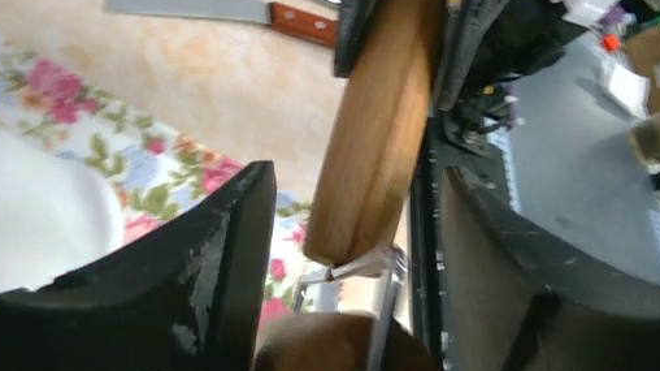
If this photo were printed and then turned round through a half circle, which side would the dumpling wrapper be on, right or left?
right
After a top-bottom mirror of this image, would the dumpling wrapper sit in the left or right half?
left
